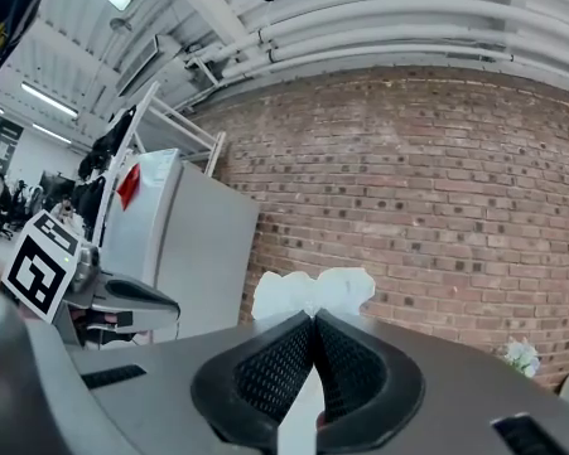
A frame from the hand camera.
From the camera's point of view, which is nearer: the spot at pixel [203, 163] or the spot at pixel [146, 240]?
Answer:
the spot at pixel [146, 240]
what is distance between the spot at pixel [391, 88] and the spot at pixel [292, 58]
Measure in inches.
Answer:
25.6 in
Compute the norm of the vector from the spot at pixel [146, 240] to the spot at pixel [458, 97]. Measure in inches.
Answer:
58.9 in
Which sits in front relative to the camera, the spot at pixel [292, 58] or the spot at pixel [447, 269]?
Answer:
the spot at pixel [447, 269]
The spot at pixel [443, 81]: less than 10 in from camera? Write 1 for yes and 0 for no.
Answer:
0
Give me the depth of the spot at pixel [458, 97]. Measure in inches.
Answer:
23.9 in
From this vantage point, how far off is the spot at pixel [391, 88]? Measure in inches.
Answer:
31.7 in
